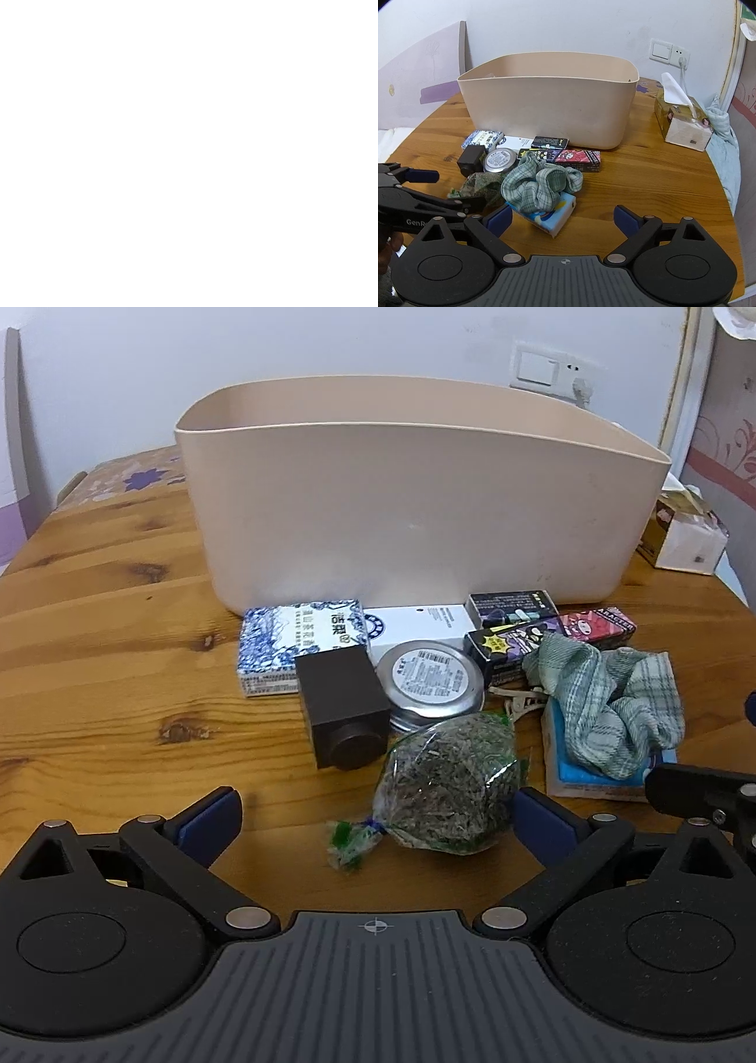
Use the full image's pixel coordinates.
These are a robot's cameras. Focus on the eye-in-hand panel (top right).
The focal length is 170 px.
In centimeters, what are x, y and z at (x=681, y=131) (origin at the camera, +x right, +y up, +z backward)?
(21.3, 6.5, -26.9)

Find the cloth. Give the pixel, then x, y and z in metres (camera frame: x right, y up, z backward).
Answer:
[538, 186], at (-0.027, -0.020, -0.176)

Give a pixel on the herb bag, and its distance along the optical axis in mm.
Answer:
[484,183], 190 mm

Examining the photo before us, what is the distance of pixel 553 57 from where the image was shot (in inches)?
13.64

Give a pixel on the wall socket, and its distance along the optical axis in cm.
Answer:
[680,53], 47.5 cm

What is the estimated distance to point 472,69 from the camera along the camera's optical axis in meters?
0.274

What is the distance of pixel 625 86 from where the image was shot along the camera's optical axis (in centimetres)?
18.5

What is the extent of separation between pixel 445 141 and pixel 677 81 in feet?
2.703

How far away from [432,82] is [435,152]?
0.682m

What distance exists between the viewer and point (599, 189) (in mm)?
226

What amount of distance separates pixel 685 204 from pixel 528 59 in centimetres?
42.8

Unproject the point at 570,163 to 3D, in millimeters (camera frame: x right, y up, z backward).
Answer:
(7, 4, -232)

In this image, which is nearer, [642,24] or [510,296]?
[510,296]

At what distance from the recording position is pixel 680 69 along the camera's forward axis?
0.525 meters

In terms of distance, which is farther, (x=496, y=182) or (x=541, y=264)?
(x=496, y=182)

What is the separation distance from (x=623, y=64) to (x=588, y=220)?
0.310 meters

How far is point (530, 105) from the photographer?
0.747 feet

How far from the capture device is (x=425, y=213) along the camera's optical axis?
9.5 centimetres

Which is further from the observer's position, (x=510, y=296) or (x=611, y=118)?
(x=611, y=118)

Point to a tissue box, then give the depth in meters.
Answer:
(682, 120), 0.254 meters

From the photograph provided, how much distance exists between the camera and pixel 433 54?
55.0 centimetres
